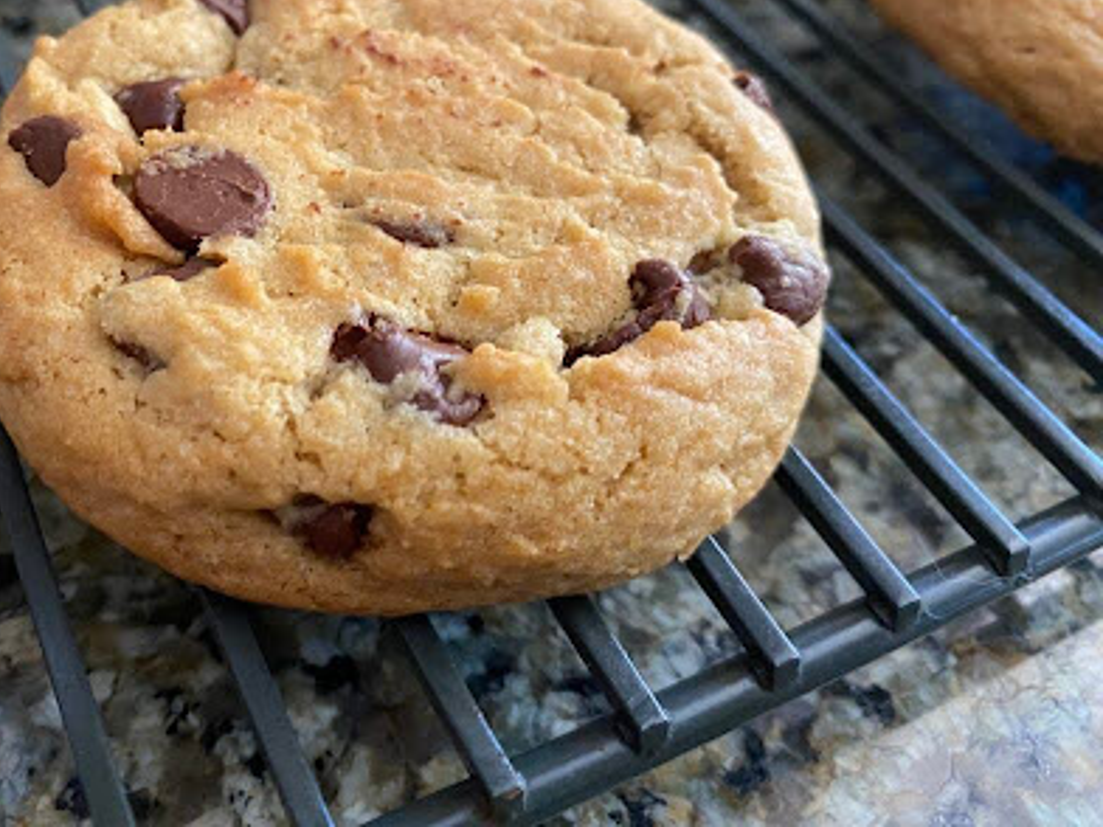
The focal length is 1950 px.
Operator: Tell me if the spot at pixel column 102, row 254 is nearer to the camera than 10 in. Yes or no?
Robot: yes
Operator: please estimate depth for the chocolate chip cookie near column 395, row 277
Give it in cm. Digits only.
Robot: 17.7
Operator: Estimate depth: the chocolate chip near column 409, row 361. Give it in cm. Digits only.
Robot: 17.0
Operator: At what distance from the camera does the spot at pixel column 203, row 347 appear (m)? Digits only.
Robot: 0.169
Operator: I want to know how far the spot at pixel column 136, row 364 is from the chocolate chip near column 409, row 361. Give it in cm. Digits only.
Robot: 2.4
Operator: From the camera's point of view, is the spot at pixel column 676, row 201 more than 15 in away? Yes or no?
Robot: no
